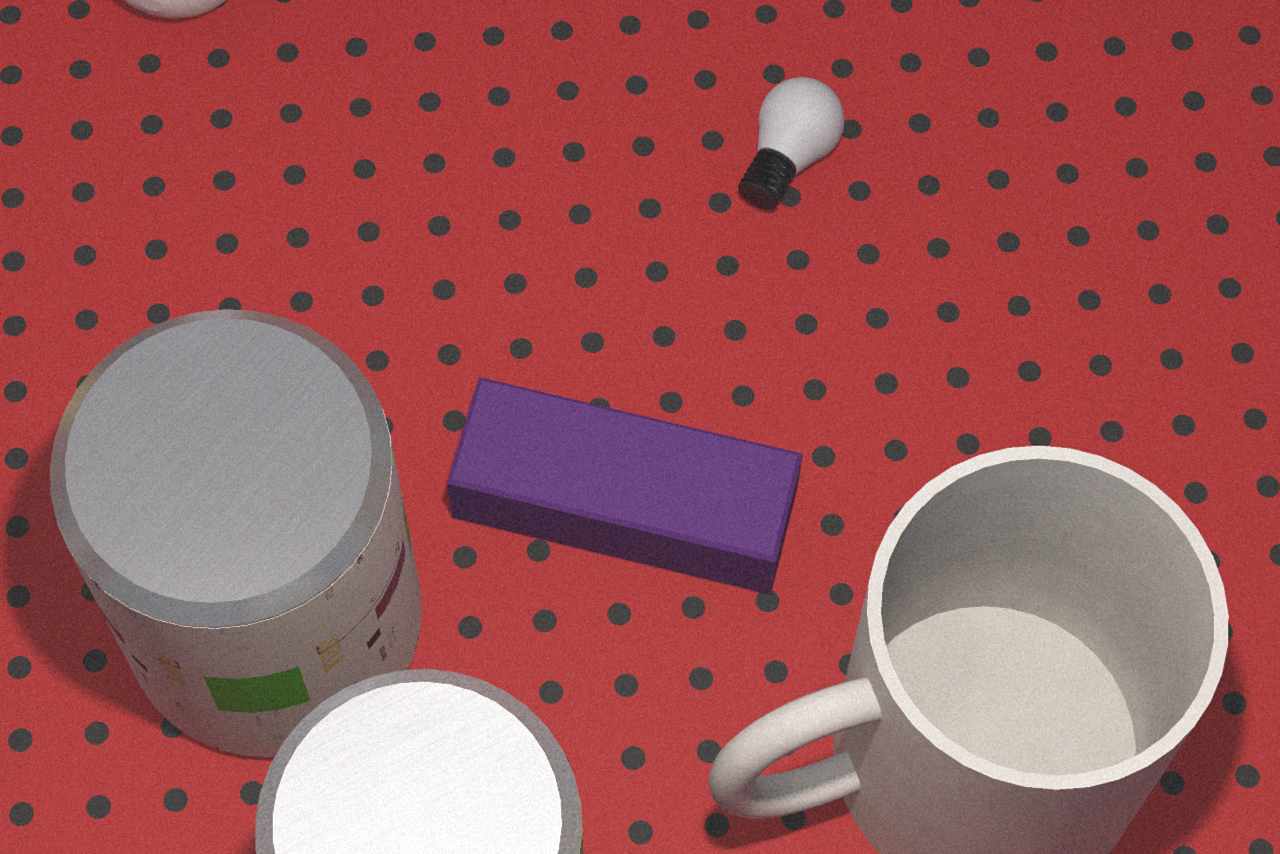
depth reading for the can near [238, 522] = 60.8 cm
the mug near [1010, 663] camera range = 70.8 cm
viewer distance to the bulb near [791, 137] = 74.7 cm
